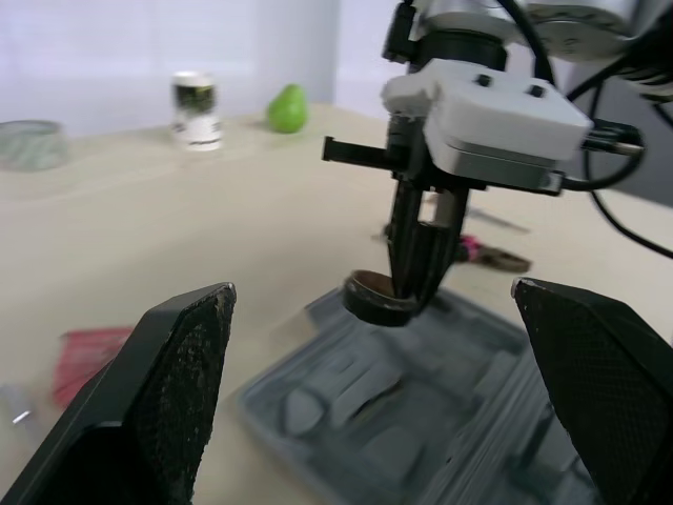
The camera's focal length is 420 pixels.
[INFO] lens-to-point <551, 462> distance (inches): 8.4
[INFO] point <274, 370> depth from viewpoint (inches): 10.0
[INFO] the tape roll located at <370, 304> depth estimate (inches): 8.3
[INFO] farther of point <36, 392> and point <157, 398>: point <36, 392>
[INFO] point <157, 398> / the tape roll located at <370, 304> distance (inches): 6.2
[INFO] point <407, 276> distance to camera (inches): 8.4
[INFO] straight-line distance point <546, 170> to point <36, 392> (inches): 11.2
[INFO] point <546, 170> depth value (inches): 5.4
